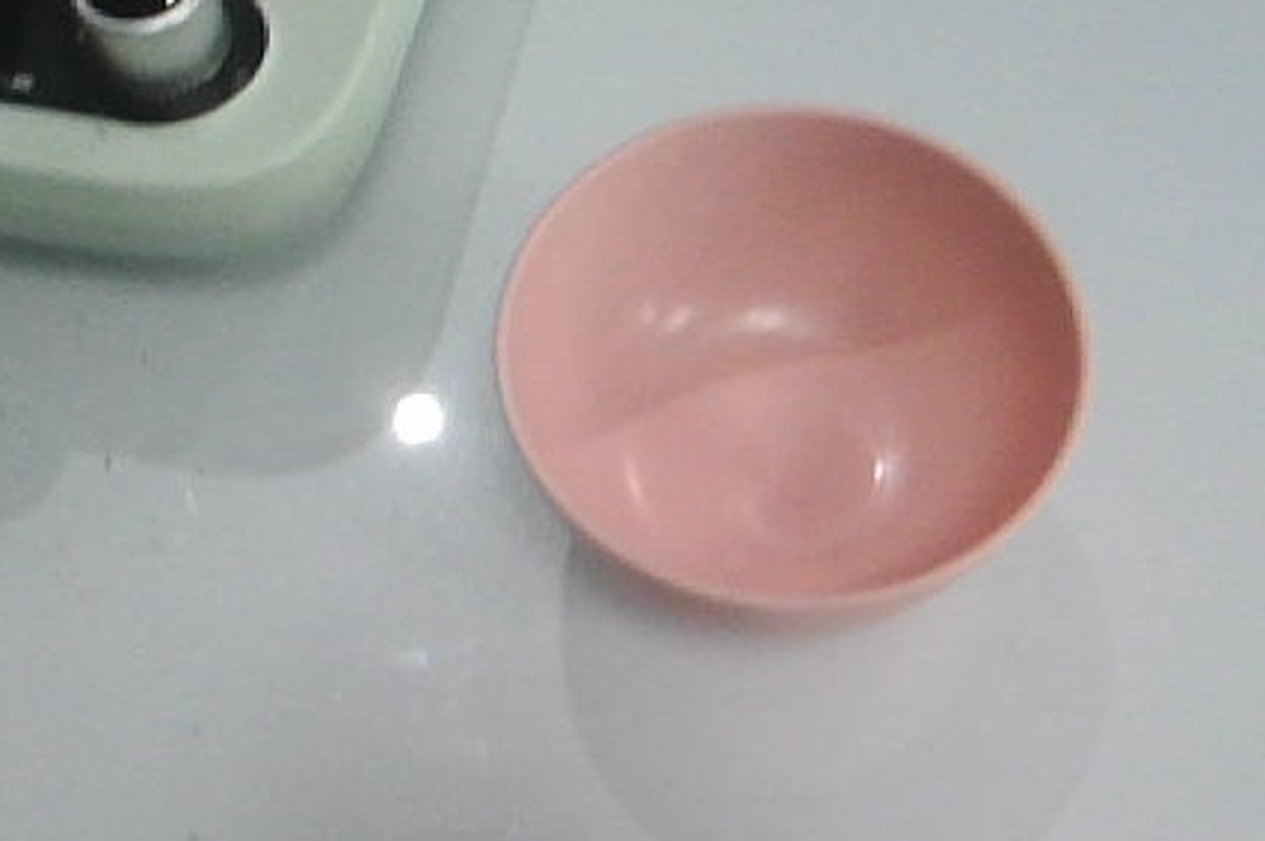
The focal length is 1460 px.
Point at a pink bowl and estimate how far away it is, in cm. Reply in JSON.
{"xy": [789, 344], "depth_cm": 38.4}
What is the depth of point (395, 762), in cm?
35.5
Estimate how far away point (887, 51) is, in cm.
45.3
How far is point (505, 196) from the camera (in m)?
0.428
